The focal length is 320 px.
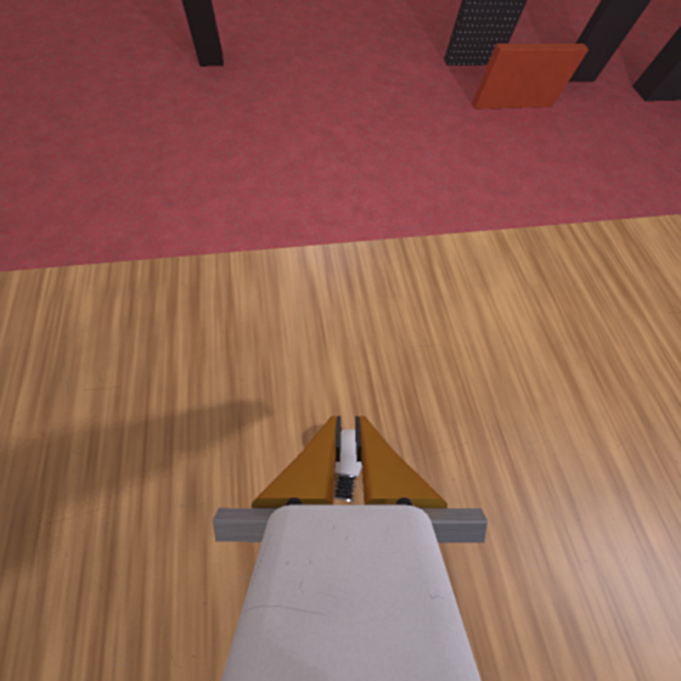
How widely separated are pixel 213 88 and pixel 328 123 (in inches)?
20.96

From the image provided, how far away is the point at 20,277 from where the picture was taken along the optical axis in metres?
0.241

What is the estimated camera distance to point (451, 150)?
4.440 feet

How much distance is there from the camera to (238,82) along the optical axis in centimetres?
143.1

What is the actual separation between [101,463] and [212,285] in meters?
0.137

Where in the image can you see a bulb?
(347,467)

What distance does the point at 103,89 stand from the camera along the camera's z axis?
4.409ft

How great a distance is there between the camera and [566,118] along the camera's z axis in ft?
4.934

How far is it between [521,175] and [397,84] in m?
0.730

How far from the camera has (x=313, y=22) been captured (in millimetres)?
1678

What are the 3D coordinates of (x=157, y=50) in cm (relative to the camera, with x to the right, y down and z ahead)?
(-83.6, -132.5, 148.0)

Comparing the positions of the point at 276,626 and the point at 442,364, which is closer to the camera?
the point at 276,626

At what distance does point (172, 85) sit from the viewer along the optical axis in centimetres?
138.6

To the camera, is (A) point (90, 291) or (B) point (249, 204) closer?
(A) point (90, 291)

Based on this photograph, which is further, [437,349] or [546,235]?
[546,235]

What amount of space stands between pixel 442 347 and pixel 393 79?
5.864 feet

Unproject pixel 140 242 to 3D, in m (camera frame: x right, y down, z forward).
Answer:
(-0.650, -0.318, 1.053)

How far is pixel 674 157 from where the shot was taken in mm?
1447
